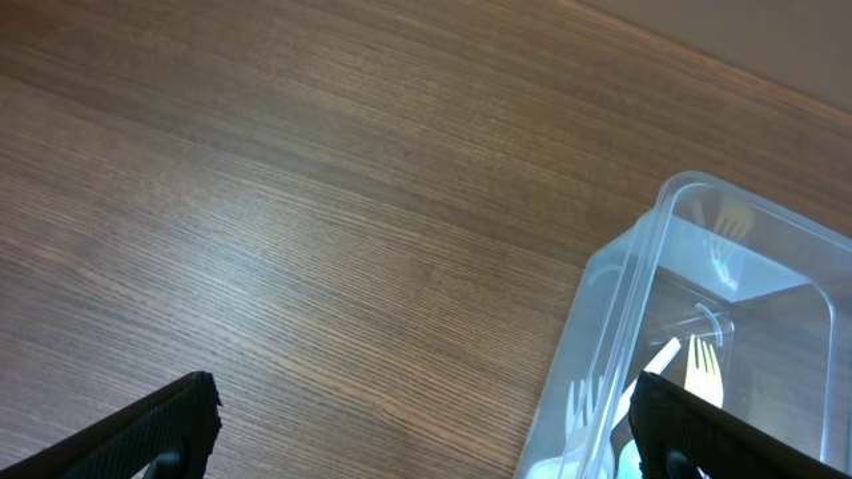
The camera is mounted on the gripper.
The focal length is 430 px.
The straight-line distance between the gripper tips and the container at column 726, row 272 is 10.2 inches.
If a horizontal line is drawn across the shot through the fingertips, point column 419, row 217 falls above it.
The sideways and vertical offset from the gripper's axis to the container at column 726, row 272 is 7.5 inches to the right and 2.6 inches down.
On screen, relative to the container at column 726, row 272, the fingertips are lower.
